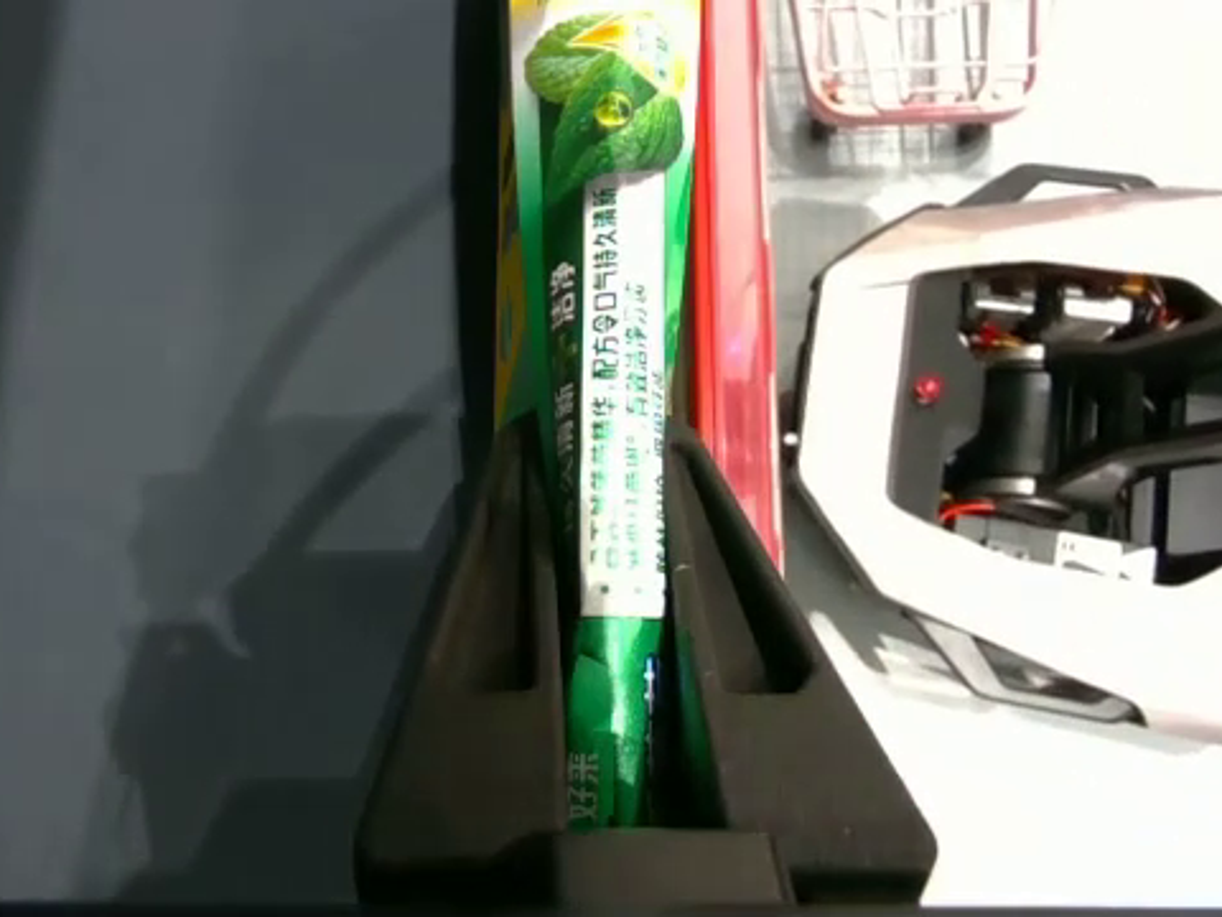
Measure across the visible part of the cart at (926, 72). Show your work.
Actual size ≈ 26.9 cm
Edge pixels: (803, 72), (1034, 72)
Apparent size = 1034 - 803 = 231 px
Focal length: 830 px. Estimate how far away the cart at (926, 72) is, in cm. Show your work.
Distance from the camera = focal length × actual size / apparent size = 830 × 26.9 / 231 = 96.7 cm
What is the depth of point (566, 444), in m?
0.10
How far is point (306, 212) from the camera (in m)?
0.18
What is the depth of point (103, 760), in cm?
15.9
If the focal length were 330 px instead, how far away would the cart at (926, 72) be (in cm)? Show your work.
Distance from the camera = focal length × actual size / apparent size = 330 × 26.9 / 231 = 38.4 cm
